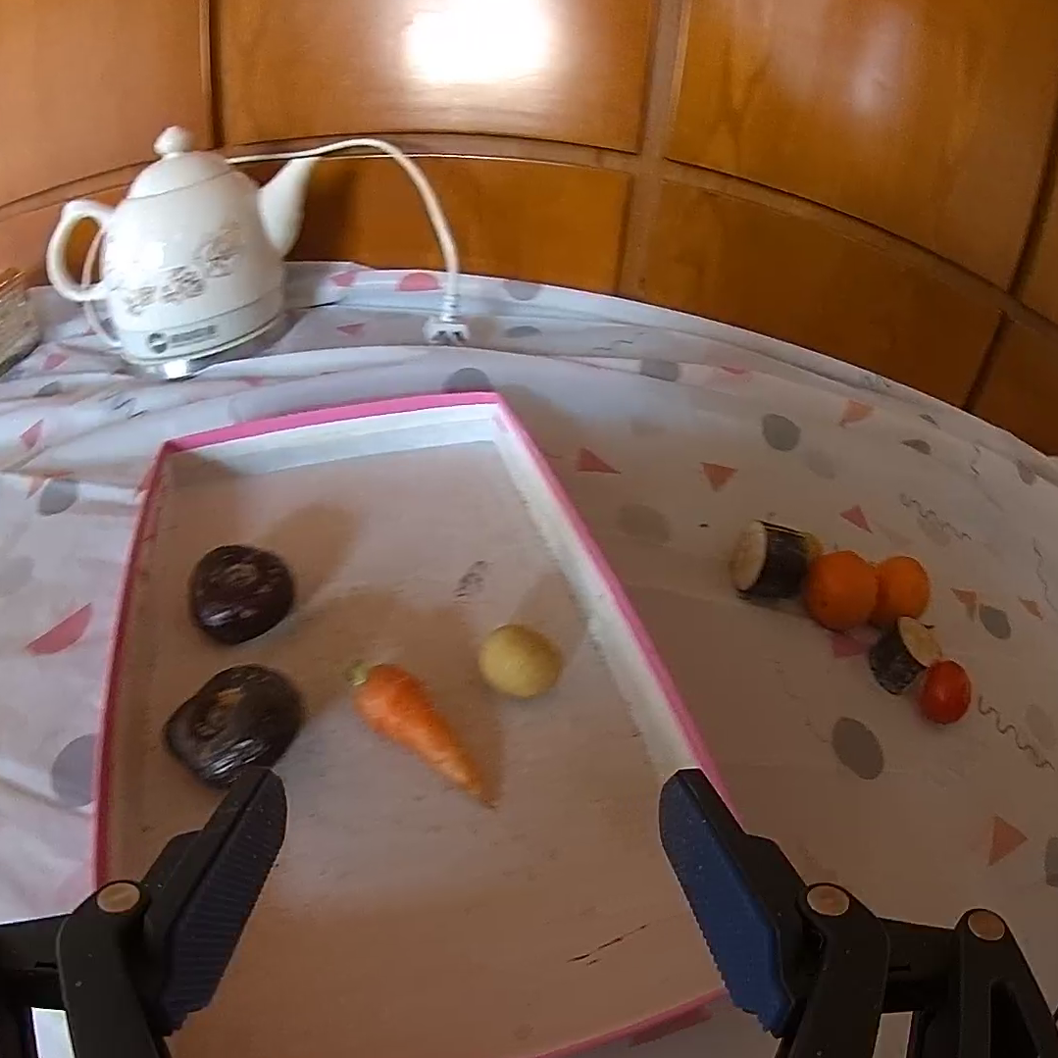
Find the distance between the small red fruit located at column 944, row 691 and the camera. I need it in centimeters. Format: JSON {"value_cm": 22.1}
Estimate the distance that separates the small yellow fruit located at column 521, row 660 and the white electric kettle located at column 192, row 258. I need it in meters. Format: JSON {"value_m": 0.369}
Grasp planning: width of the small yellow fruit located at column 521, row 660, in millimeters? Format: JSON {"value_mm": 29}
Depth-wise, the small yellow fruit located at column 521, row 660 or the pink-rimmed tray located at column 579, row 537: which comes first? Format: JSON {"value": "small yellow fruit"}
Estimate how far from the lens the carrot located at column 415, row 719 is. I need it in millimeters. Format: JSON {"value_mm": 198}
